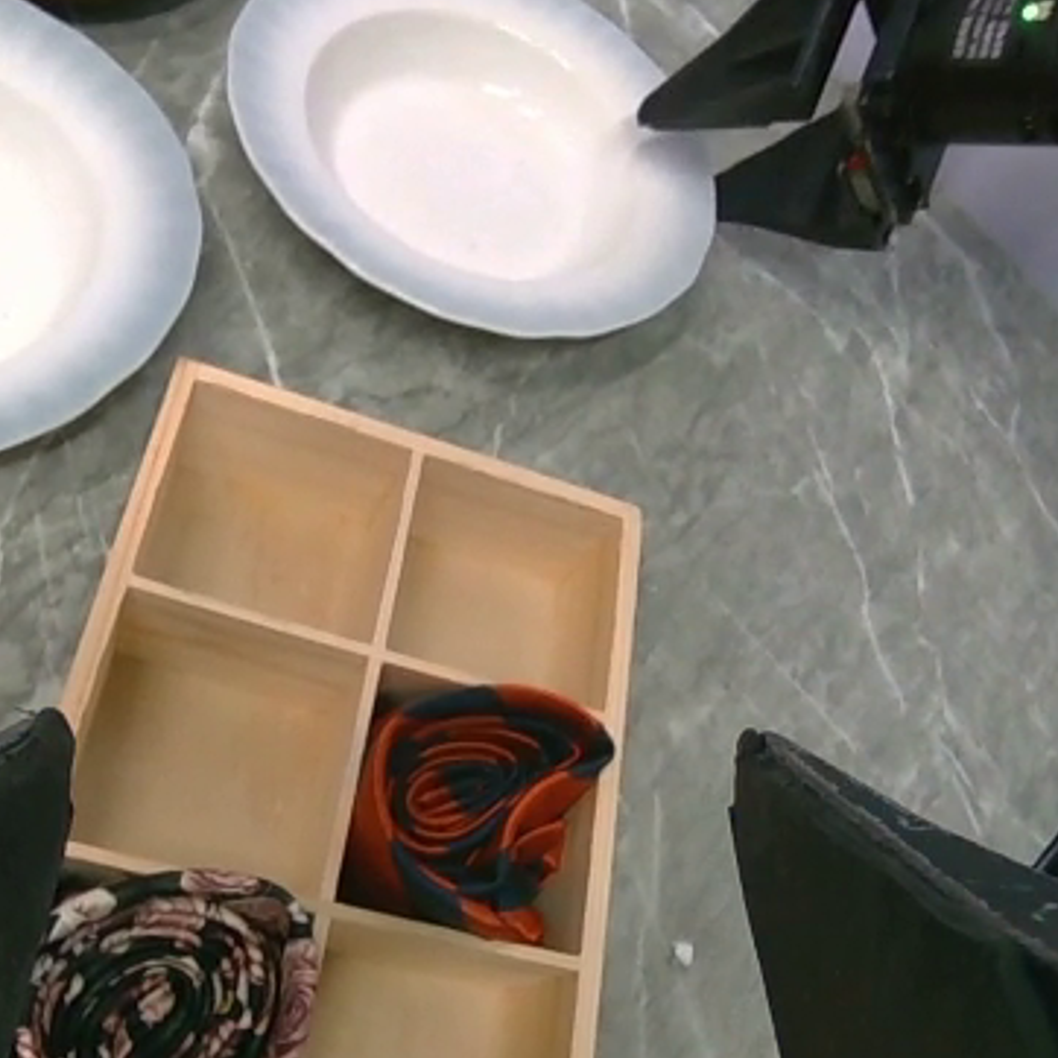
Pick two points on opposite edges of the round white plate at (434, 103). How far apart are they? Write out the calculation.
Physical span ~ 20.6 cm
Opposite edges: (237, 22), (703, 255)
Apparent span = sqrt((703 - 237)**2 + (255 - 22)**2) = 521 px
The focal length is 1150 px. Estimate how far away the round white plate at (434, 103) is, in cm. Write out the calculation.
Depth = focal length * physical span / apparent span = 1150 * 20.6 / 521 = 45.5 cm
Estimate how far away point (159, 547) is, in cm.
37.8
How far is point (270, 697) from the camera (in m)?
0.368
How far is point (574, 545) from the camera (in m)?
0.400
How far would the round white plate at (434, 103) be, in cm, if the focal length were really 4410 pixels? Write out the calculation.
Depth = focal length * physical span / apparent span = 4410 * 20.6 / 521 = 174.4 cm
